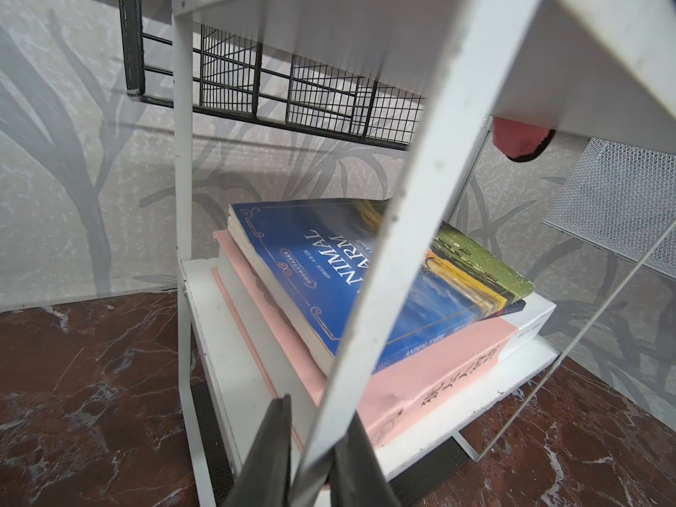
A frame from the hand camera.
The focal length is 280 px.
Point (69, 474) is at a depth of 22.9 cm.
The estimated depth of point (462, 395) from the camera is 20.2 cm.
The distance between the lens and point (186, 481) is 25.4 cm.
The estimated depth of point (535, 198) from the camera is 71.4 cm.
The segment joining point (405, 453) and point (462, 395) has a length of 6.5 cm.
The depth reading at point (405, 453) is 15.7 cm.
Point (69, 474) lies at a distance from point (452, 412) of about 32.6 cm.
